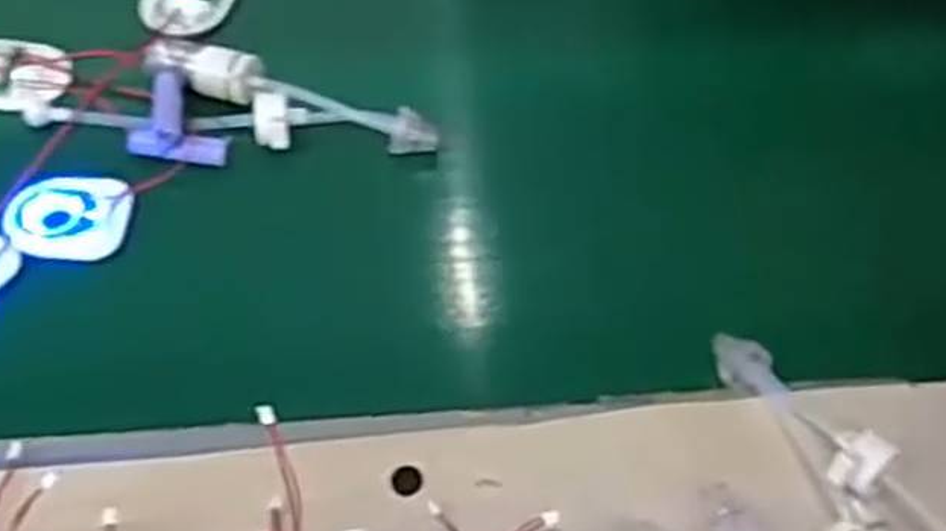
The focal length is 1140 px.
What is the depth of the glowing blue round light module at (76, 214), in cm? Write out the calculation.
Edges: (1, 216), (131, 221)
Actual size ~ 6.3 cm
Size in pixels = sqrt((131 - 1)**2 + (221 - 216)**2) = 130 px
Depth = focal length * actual size / size in pixels = 1140 * 6.3 / 130 = 55.2 cm
